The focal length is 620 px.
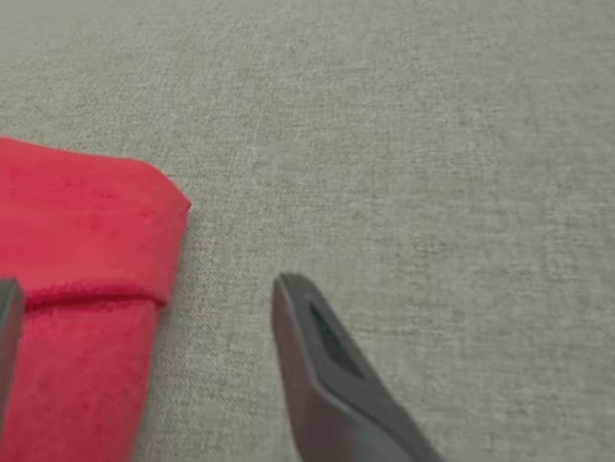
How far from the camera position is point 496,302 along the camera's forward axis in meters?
0.154

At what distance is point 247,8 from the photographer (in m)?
0.296

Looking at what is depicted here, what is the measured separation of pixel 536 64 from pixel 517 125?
0.037m

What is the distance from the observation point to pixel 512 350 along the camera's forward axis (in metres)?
0.145

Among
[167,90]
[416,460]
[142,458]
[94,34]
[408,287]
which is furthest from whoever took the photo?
[94,34]

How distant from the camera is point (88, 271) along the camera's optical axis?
13.0cm

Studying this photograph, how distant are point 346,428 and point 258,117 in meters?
0.150

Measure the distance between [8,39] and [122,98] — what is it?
0.122m

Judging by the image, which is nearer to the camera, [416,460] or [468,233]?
[416,460]

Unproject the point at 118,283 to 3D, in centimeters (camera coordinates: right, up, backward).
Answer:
(-4.1, -1.2, -13.2)

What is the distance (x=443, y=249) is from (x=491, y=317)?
0.022 meters

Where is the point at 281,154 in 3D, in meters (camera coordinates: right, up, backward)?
(-0.009, 0.024, -0.199)

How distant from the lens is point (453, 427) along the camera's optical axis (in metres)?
0.133

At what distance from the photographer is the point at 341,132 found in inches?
8.07

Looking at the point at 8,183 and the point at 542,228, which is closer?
the point at 8,183

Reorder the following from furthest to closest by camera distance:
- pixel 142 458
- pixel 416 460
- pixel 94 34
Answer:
pixel 94 34
pixel 142 458
pixel 416 460

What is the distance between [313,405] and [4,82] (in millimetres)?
240

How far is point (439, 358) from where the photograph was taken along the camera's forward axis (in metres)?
0.144

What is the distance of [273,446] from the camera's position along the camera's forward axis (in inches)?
5.13

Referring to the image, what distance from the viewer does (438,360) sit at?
5.66 inches

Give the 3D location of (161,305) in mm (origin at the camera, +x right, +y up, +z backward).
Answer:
(-34, -17, -142)

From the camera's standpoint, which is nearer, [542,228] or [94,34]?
[542,228]

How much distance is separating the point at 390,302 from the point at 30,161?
0.095 meters
